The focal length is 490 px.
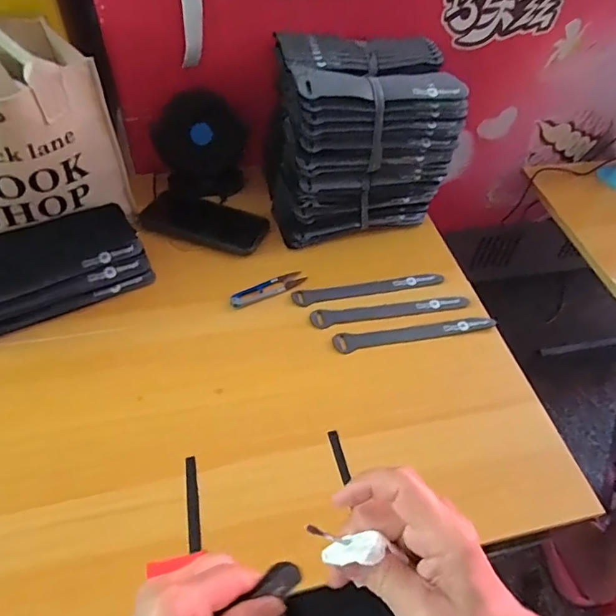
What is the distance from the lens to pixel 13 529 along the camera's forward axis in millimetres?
422

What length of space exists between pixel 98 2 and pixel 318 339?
0.474m

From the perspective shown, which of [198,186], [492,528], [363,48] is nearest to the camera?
[492,528]

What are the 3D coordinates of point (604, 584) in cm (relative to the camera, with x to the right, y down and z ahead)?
(52.8, 49.2, 87.4)

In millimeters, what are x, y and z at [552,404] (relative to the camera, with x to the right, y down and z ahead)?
(579, 229, 1161)

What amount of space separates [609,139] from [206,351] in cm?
84.1

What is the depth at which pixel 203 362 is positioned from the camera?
529 mm

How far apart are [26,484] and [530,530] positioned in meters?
0.470

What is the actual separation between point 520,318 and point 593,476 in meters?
0.376

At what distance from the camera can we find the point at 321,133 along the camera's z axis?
1.834ft

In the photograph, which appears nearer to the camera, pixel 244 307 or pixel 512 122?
pixel 244 307

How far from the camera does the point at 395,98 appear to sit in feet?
1.819

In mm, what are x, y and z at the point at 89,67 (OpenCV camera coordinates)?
(-226, -248, 507)

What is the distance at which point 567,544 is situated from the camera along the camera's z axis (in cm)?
91.2

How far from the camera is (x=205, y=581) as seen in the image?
0.284 metres

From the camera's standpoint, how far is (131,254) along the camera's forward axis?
1.861 ft

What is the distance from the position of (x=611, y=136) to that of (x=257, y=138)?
65.2cm

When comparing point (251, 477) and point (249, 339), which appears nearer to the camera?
point (251, 477)

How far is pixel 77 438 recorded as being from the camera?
0.471 metres

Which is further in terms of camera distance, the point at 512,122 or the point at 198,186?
the point at 512,122

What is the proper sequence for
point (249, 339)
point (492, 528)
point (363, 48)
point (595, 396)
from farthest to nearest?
1. point (595, 396)
2. point (363, 48)
3. point (249, 339)
4. point (492, 528)

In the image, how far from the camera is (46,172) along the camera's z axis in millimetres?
529

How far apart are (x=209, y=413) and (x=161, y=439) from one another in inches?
2.06
